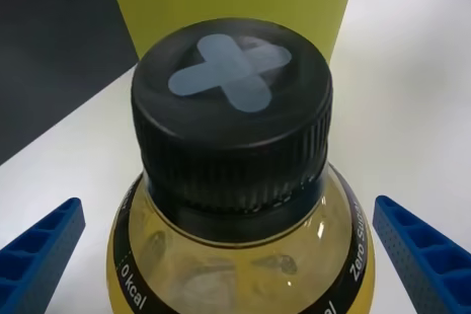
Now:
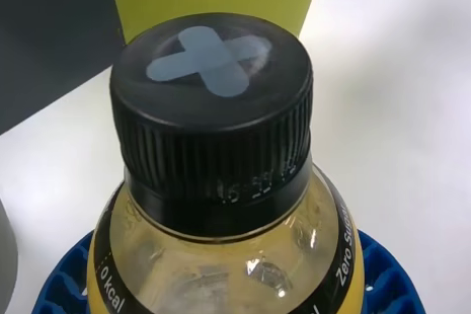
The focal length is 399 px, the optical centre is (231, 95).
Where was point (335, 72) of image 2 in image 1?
[387, 58]
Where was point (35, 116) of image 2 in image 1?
[38, 141]
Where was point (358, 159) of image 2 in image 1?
[432, 163]
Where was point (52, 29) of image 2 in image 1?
[72, 45]
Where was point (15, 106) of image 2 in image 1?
[41, 126]
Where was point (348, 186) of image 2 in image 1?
[427, 200]
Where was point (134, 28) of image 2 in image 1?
[140, 25]
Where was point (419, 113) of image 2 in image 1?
out of view
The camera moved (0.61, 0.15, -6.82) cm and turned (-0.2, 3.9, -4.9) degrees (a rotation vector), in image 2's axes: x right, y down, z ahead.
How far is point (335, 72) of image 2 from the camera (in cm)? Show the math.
Same point in image 1: (387, 58)
Lens distortion: small
With the camera's turn undone = (387, 58) rotated by (0.2, -3.9, 4.9) degrees = (359, 69)
Parallax in x = 359 - 335 = 24 px
Pixels from centre = 359 - 231 = 128 px
Depth = (focal length * move right - pixels from centre * move ahead) / parallax = (399 * 0.61 - 128 * (-6.82)) / 24 = (243.39 - (-872.96)) / 24 = 1116.35 / 24 = 46.5 cm
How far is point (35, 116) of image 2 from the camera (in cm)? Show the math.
Same point in image 1: (38, 141)
Lens distortion: small
With the camera's turn undone = (38, 141) rotated by (0.2, -3.9, 4.9) degrees = (0, 123)
Parallax in x = 0 - 35 = -35 px
Pixels from centre = 0 - 231 = -231 px
Depth = (focal length * move right - pixels from centre * move ahead) / parallax = (399 * 0.61 - (-231) * (-6.82)) / (-35) = (243.39 - 1575.42) / (-35) = -1332.03 / (-35) = 38.1 cm
